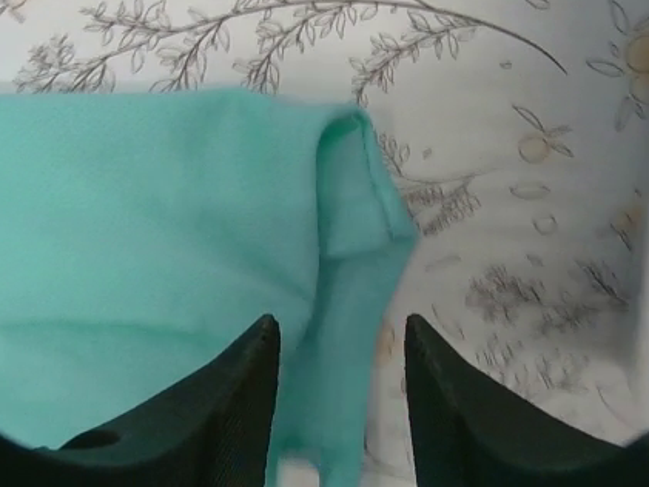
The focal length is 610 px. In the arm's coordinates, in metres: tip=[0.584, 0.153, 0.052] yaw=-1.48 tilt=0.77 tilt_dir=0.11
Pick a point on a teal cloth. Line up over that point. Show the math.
Teal cloth: pixel (62, 253)
Spot straight below the gripper: (344, 302)
Gap right in the picture ≈ -0.083 m
Gap up in the picture ≈ 0.015 m
Picture right, in the arm's axes = (cos(yaw), sin(yaw)) = (cos(-1.48), sin(-1.48)) = (0.091, -0.996)
Picture up, in the arm's axes = (-sin(yaw), cos(yaw)) = (0.996, 0.091)
Move = gap right · picture right + gap up · picture up = -0.083 · (0.091, -0.996) + 0.015 · (0.996, 0.091) = (0.007, 0.084) m
Goal = tip + move = (0.584, 0.153) + (0.007, 0.084) = (0.591, 0.237) m
Length of the move = √(0.007² + 0.084²) = 0.084 m
Lined up already (within 0.02 m)? 0.084 ≥ 0.02, so no
